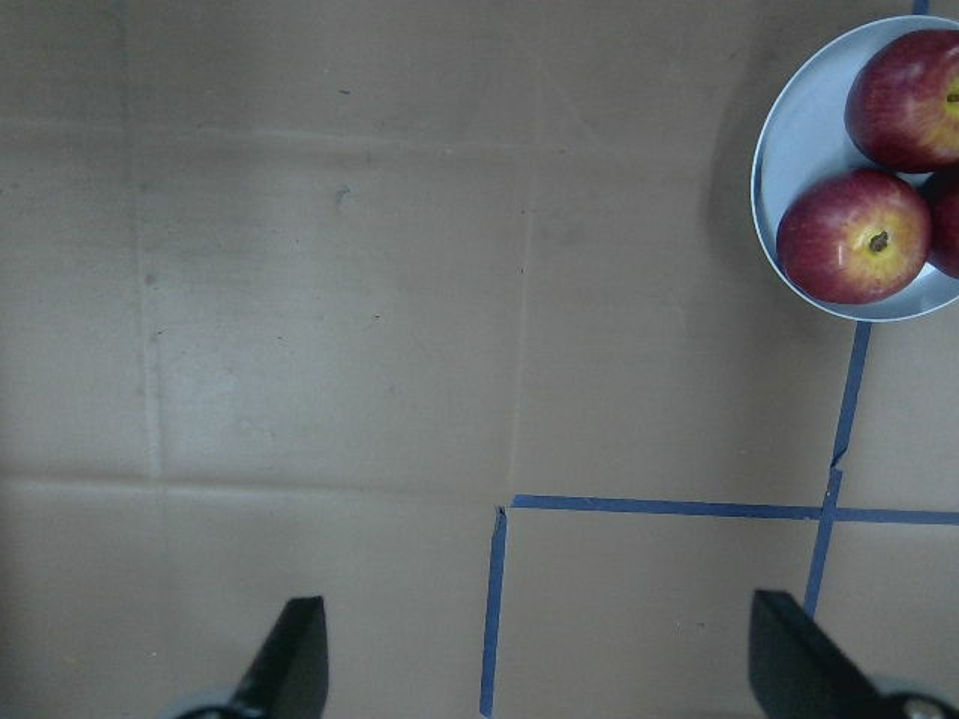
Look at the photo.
How deep is the dark apple seen at (854, 235) relative to the fingertips, in the gripper's pointing direction?

Looks like 23.9cm.

Is the plate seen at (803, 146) to the gripper's left or to its right?

Confirmed: right.

In the wrist view, how should the gripper be shifted to sit in line with the dark apple seen at (854, 235)?

Move 19.2cm to the right and 10.4cm up to align with the dark apple seen at (854, 235).

The plate: how far in front of the fingers, along the direction the hand points?

29.2cm from the fingertips.

In the gripper frame, how far must I translate up or down so I'm aligned with the plate?

Just 16.3cm up.

